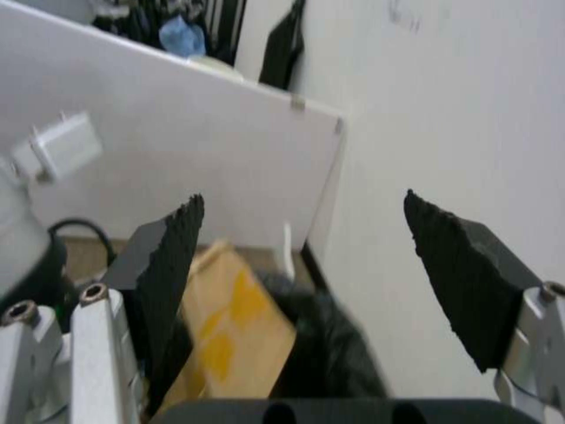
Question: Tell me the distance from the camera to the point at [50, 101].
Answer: Somewhere near 23.6 in.

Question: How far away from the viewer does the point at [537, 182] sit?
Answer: It's 18.9 in away.

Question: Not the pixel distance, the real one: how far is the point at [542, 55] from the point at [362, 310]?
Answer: ~22.2 in

